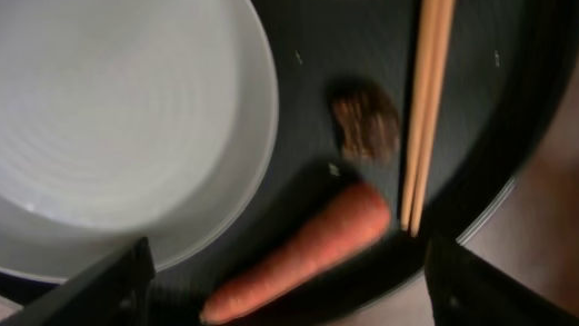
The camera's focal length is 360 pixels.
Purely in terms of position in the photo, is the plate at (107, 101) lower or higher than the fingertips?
higher
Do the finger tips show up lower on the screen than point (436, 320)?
no
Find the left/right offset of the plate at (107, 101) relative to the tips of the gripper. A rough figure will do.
left: 9 centimetres
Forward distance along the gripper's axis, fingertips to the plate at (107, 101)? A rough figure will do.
about 9 centimetres
